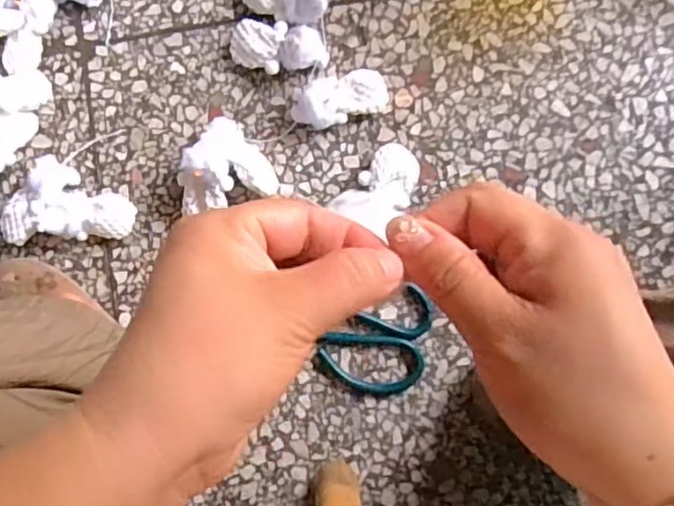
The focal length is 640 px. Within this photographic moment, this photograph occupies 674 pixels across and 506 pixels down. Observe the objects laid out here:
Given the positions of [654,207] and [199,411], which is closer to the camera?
[199,411]

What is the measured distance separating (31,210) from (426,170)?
372mm

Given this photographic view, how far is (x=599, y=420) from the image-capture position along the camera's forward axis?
204mm

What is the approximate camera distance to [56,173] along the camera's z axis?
0.575m

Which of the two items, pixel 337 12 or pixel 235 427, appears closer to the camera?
pixel 235 427

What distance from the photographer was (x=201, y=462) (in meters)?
0.193

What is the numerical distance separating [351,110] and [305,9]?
10.3 centimetres

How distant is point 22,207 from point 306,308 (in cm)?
46.5

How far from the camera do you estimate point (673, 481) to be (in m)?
0.203

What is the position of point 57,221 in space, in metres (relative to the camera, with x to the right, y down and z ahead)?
(-0.260, -0.029, 0.563)

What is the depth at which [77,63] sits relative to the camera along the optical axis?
1.954 feet

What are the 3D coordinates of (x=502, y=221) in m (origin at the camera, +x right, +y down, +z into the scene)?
(0.054, -0.012, 0.230)

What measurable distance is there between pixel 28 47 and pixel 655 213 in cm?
60.9

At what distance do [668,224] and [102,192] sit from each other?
526mm

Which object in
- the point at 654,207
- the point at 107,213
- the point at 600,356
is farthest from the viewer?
the point at 654,207

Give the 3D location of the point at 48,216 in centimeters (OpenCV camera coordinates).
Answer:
(-26.9, -3.3, 56.2)

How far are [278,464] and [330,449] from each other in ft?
0.164

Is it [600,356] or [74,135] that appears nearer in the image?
[600,356]

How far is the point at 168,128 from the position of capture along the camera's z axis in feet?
1.977

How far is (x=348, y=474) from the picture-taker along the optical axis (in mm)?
596

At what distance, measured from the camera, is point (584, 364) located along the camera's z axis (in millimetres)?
205

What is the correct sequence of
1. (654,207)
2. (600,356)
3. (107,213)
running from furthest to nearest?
(654,207) > (107,213) > (600,356)

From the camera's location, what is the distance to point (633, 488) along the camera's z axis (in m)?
0.205
